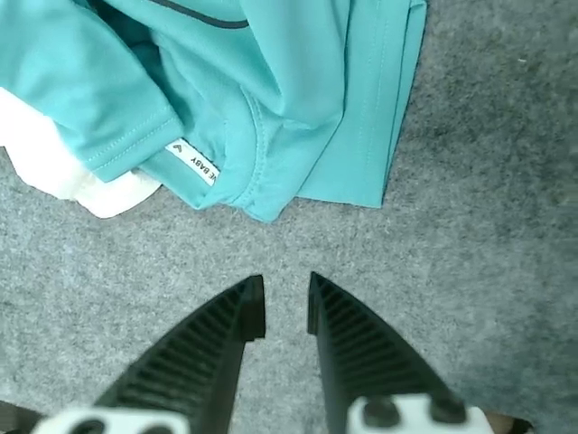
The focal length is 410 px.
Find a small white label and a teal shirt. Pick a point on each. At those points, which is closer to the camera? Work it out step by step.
Small white label: at (179, 148), depth ≈ 23.5 cm
Teal shirt: at (287, 92), depth ≈ 20.0 cm
Comparison: 20.0 < 23.5
Closer to the camera: teal shirt
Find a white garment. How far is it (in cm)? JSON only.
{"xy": [41, 158], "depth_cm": 22.1}
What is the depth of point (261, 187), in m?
0.230
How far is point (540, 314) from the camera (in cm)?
22.7
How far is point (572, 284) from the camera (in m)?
0.223
